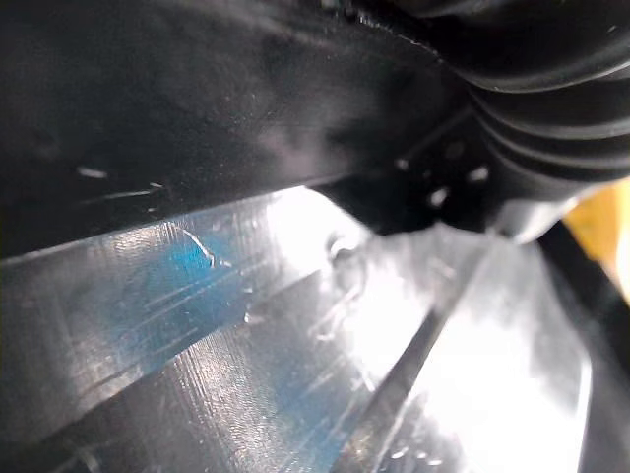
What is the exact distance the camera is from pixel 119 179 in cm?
6.7

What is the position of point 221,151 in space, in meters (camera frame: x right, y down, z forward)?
(-0.025, -0.023, 0.074)

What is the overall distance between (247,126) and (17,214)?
50 millimetres

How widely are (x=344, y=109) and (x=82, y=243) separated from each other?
7.2cm

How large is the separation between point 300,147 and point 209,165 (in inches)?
1.02

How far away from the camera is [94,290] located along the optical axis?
6.7 cm

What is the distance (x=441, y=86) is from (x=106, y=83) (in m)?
0.083

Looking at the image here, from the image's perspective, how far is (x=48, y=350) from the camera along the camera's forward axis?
60mm

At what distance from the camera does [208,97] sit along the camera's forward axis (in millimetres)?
61

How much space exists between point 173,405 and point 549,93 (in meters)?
0.102

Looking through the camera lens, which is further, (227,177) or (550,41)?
(227,177)

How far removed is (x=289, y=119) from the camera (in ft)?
0.248

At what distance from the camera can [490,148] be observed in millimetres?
84

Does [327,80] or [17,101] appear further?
[327,80]

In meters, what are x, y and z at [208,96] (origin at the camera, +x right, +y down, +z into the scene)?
(-0.023, -0.030, 0.061)

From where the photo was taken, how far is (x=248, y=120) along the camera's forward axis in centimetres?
7.1

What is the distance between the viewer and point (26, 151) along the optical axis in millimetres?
53

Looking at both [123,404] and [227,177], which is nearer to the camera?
[123,404]

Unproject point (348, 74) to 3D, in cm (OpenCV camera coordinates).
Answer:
(0.6, -4.0, 7.0)

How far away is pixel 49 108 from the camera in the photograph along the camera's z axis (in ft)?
0.162
